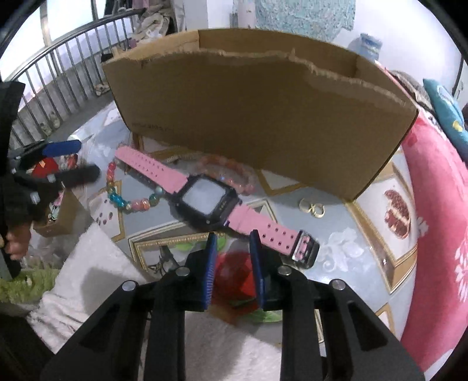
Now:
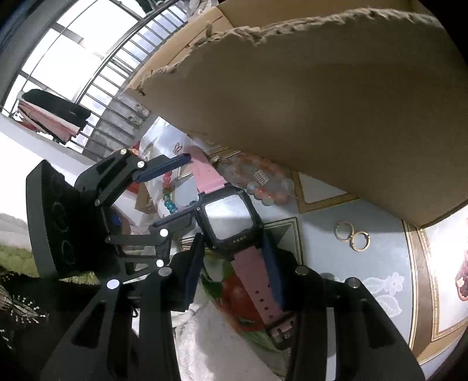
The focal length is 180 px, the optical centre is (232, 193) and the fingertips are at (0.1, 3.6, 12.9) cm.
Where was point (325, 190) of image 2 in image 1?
[284, 181]
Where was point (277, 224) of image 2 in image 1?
[252, 204]
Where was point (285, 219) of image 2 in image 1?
[258, 201]
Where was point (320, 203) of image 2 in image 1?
[282, 189]
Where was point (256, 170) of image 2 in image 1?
[222, 168]
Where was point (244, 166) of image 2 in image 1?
[208, 164]
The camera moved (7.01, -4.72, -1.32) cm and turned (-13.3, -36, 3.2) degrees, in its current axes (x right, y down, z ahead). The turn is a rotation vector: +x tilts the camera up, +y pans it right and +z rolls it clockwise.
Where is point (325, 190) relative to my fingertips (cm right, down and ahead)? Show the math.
In image 1: (284, 181)
Lens distortion: small
Corrected for the turn = (284, 181) rotated by (13.3, 36, -3.2) degrees = (472, 106)
Shift in x = 472 - 325 = 147 px
Pixels from centre = 472 - 232 = 240 px
Depth = (focal length * move right - pixels from centre * move ahead) / shift = (180 * 7.01 - 240 * (-1.32)) / 147 = (1261.8 - (-316.8)) / 147 = 1578.6 / 147 = 10.7 cm
Right of the camera ≈ 6.1 cm
Down from the camera ≈ -0.2 cm
From the fingertips = (right, down, depth) - fingertips = (6.1, -0.2, 10.7) - (0.1, 3.6, 12.9) = (6.0, -3.8, -2.2) cm
Would closing now pinch that exact spot? no
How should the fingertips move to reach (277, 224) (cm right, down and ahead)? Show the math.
In image 1: (252, 204)
Lens distortion: small
Corrected for the turn = (252, 204) rotated by (13.3, 36, -3.2) degrees = (398, 151)
Shift in x = 398 - 277 = 121 px
Pixels from centre = 398 - 232 = 166 px
Depth = (focal length * move right - pixels from centre * move ahead) / shift = (180 * 7.01 - 166 * (-1.32)) / 121 = (1261.8 - (-219.12)) / 121 = 1480.92 / 121 = 12.2 cm
Right of the camera ≈ 3.2 cm
Down from the camera ≈ 2.1 cm
From the fingertips = (right, down, depth) - fingertips = (3.2, 2.1, 12.2) - (0.1, 3.6, 12.9) = (3.1, -1.5, -0.7) cm
Would closing now pinch that exact spot? maybe
